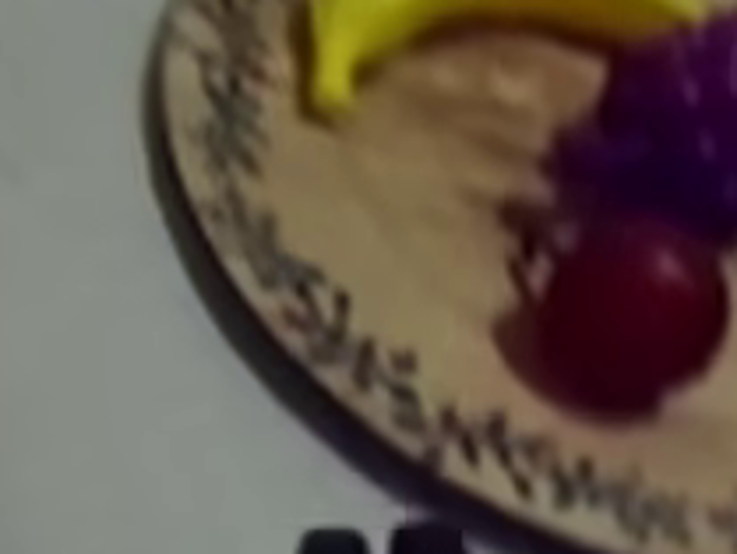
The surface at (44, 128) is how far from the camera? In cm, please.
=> Roughly 38.3 centimetres
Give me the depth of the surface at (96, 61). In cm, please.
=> Roughly 40.6 centimetres
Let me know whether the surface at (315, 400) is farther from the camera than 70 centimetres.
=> Nope
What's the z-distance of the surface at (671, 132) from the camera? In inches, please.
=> Roughly 15.2 inches
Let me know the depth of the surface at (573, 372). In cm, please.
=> Roughly 35.4 centimetres
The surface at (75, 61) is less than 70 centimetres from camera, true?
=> Yep
